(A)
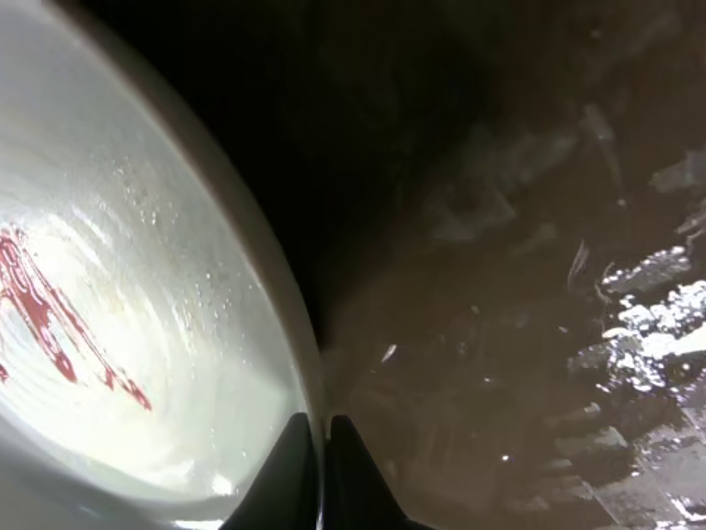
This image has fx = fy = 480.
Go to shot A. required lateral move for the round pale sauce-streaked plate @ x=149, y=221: left
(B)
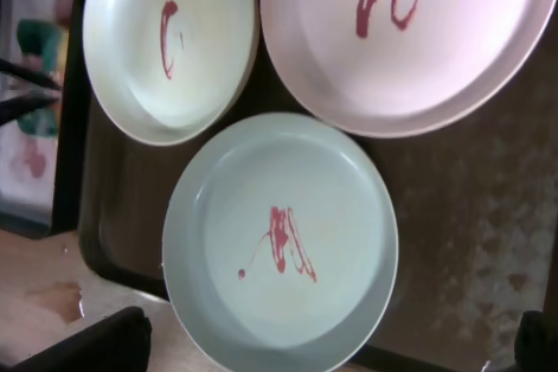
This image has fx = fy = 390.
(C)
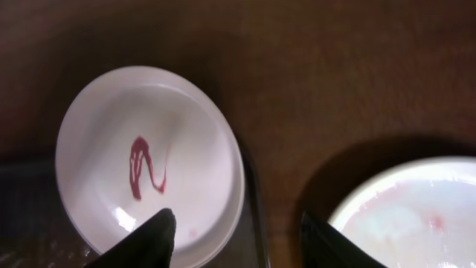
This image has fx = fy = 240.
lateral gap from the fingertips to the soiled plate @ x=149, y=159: left 8.3 cm
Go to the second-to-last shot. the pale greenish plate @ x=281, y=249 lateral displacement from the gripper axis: left 3.7 cm
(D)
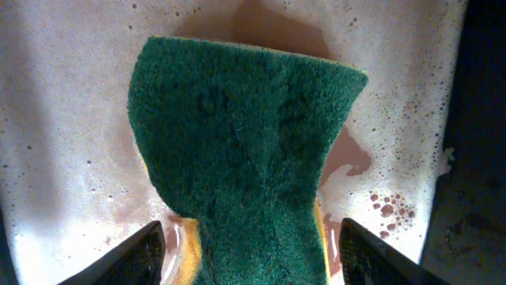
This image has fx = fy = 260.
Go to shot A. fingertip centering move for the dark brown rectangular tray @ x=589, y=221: right 4.2 cm and up 4.6 cm
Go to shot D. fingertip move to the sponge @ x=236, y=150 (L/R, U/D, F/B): left 0.5 cm, up 3.1 cm and forward 0.7 cm
